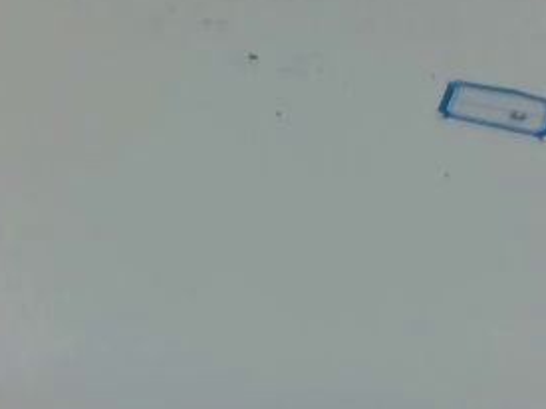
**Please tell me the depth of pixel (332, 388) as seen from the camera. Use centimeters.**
32.8cm.

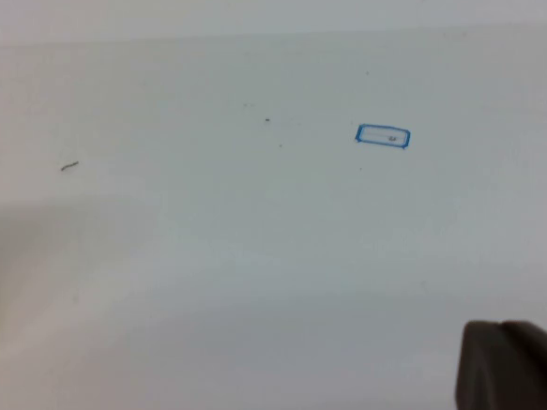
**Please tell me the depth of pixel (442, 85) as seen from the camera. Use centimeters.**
48.4cm.

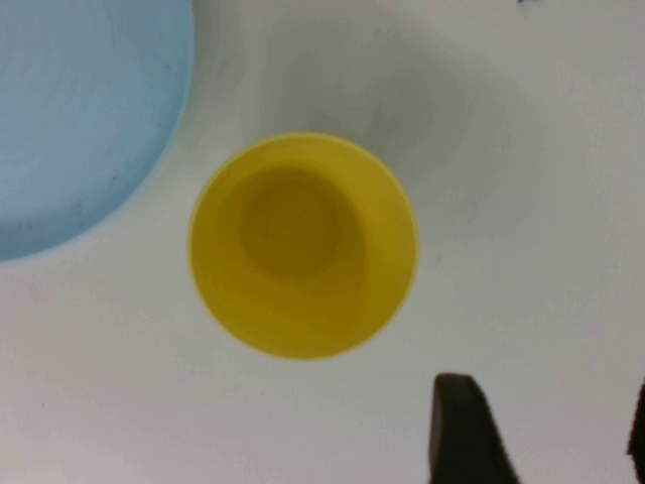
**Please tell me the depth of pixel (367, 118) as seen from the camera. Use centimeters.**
30.0cm.

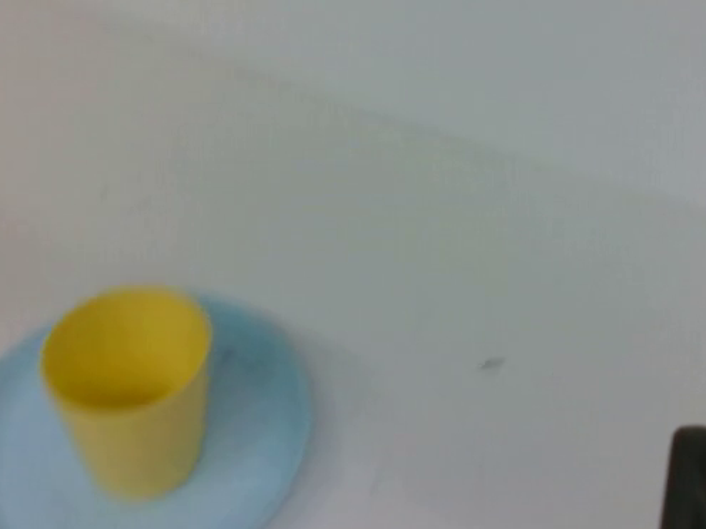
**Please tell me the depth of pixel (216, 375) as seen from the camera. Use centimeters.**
50.2cm.

